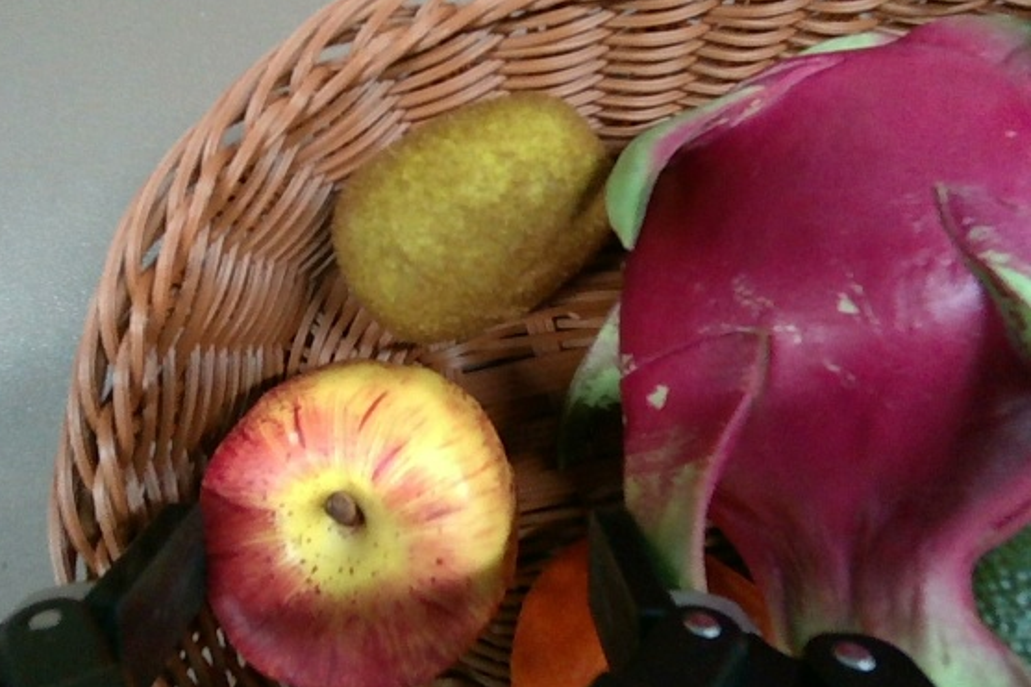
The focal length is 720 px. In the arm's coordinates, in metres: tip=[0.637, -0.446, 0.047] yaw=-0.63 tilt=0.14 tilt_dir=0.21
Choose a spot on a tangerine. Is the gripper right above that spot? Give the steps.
Tangerine: pixel (561, 649)
Spot straight below the gripper: (399, 555)
Gap right in the picture ≈ 0.036 m
Gap up in the picture ≈ -0.020 m
Picture right, in the arm's axes = (cos(yaw), sin(yaw)) = (cos(-0.63), sin(-0.63)) = (0.808, -0.589)
Picture up, in the arm's axes = (-sin(yaw), cos(yaw)) = (0.589, 0.808)
Move = gap right × picture right + gap up × picture up = 0.036 × (0.808, -0.589) + (-0.020) × (0.589, 0.808) = (0.017, -0.037) m
Target = tip + move = (0.637, -0.446) + (0.017, -0.037) = (0.654, -0.483) m
Length of the move = √(0.017² + (-0.037)²) = 0.041 m
Lined up (within 0.02 m)? 0.041 ≥ 0.02, so no
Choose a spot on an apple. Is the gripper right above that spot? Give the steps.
Apple: pixel (354, 528)
Spot straight below the gripper: (399, 555)
Gap right in the picture ≈ -0.010 m
Gap up in the picture ≈ 0.012 m
Picture right, in the arm's axes = (cos(yaw), sin(yaw)) = (cos(-0.63), sin(-0.63)) = (0.808, -0.589)
Picture up, in the arm's axes = (-sin(yaw), cos(yaw)) = (0.589, 0.808)
Move = gap right × picture right + gap up × picture up = -0.010 × (0.808, -0.589) + 0.012 × (0.589, 0.808) = (-0.001, 0.016) m
Target = tip + move = (0.637, -0.446) + (-0.001, 0.016) = (0.636, -0.430) m
Length of the move = √((-0.001)² + 0.016²) = 0.016 m
Lined up (within 0.02 m)? 0.016 < 0.02, so yes
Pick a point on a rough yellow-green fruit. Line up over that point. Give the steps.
Rough yellow-green fruit: pixel (471, 213)
Spot straight below the gripper: (399, 555)
Gap right in the picture ≈ 0.015 m
Gap up in the picture ≈ 0.076 m
Picture right, in the arm's axes = (cos(yaw), sin(yaw)) = (cos(-0.63), sin(-0.63)) = (0.808, -0.589)
Picture up, in the arm's axes = (-sin(yaw), cos(yaw)) = (0.589, 0.808)
Move = gap right × picture right + gap up × picture up = 0.015 × (0.808, -0.589) + 0.076 × (0.589, 0.808) = (0.057, 0.053) m
Target = tip + move = (0.637, -0.446) + (0.057, 0.053) = (0.694, -0.393) m
Length of the move = √(0.057² + 0.053²) = 0.078 m
Lined up already (within 0.02 m)? 0.078 ≥ 0.02, so no
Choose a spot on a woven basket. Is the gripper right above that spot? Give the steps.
Woven basket: pixel (219, 256)
Spot straight below the gripper: (399, 555)
Gap right in the picture ≈ -0.039 m
Gap up in the picture ≈ 0.068 m
Picture right, in the arm's axes = (cos(yaw), sin(yaw)) = (cos(-0.63), sin(-0.63)) = (0.808, -0.589)
Picture up, in the arm's axes = (-sin(yaw), cos(yaw)) = (0.589, 0.808)
Move = gap right × picture right + gap up × picture up = -0.039 × (0.808, -0.589) + 0.068 × (0.589, 0.808) = (0.009, 0.078) m
Target = tip + move = (0.637, -0.446) + (0.009, 0.078) = (0.646, -0.368) m
Length of the move = √(0.009² + 0.078²) = 0.079 m
Lined up (within 0.02 m)? 0.079 ≥ 0.02, so no
